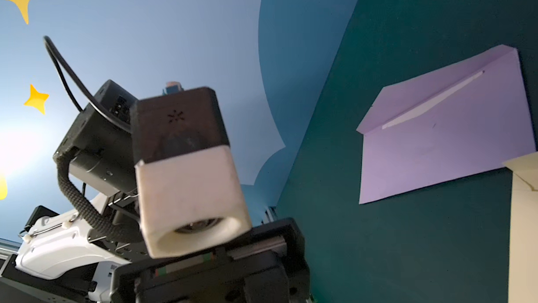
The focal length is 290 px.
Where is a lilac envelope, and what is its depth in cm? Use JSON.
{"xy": [444, 124], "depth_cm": 33.9}
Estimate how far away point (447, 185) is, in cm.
31.5
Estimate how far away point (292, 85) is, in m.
0.690
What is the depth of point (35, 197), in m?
0.702
